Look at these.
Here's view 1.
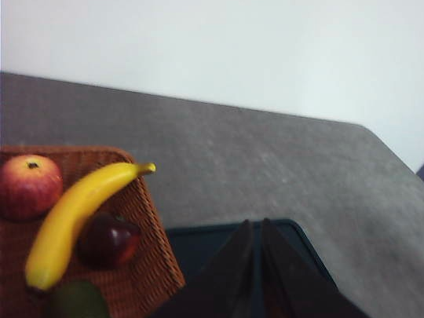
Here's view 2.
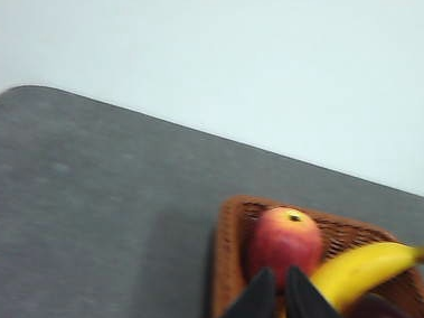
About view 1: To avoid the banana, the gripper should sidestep right.
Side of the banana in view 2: right.
